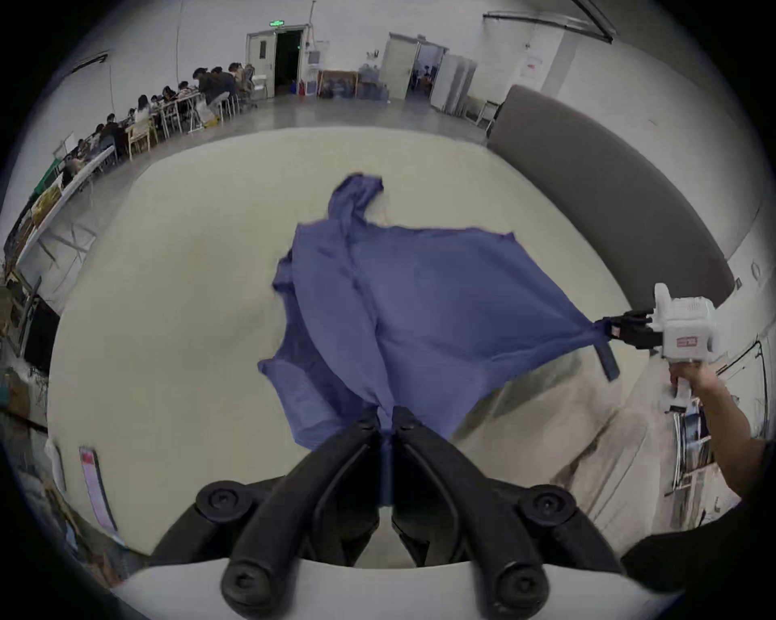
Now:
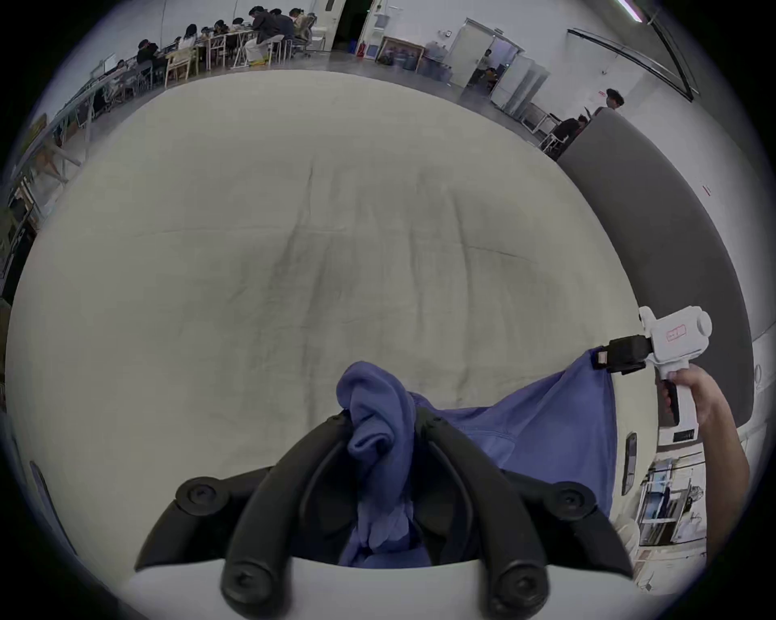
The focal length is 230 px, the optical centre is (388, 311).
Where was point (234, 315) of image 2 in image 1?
[279, 268]
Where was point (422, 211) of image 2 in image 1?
[365, 208]
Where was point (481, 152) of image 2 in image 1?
[406, 161]
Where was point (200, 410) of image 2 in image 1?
[266, 310]
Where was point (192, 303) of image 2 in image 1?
[255, 268]
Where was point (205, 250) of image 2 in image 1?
[255, 247]
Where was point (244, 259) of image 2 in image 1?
[278, 246]
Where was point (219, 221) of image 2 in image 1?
[257, 233]
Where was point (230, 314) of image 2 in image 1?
[277, 268]
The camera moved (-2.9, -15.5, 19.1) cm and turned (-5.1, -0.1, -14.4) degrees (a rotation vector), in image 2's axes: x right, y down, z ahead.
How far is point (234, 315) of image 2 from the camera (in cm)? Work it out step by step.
Same point in image 1: (279, 268)
Lens distortion: too large to triangulate
Depth by eye ≈ 16.7 cm
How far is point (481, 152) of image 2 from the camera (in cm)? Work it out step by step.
Same point in image 1: (406, 161)
Lens distortion: too large to triangulate
Depth by eye ≈ 45.2 cm
